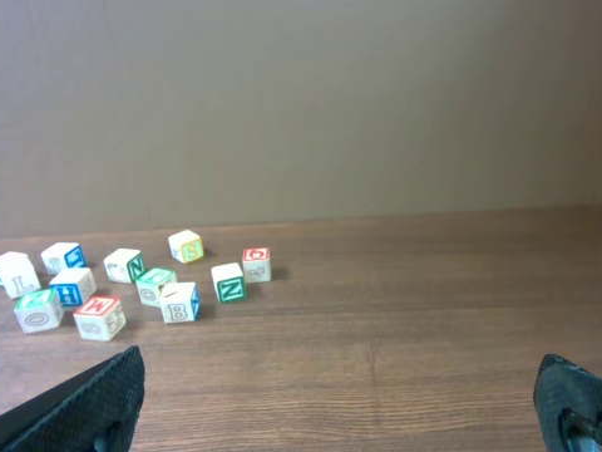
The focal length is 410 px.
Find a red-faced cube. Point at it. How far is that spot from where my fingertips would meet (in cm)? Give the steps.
Where the fingertips would meet: pixel (338, 374), depth: about 9.5 cm
Red-faced cube: pixel (99, 318), depth: about 38.1 cm
Forward = object depth - fingertip depth = 38.1 - 9.5 = 28.6 cm
Right of the fingertips: about -22.6 cm
Down from the fingertips: about 5.3 cm
Total distance = sqrt(forward^2 + right^2 + down^2) = sqrt(28.6^2 + (-22.6)^2 + 5.3^2) = 36.8 cm
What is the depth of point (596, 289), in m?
0.45
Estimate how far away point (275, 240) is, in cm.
57.8
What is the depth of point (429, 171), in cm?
62.2
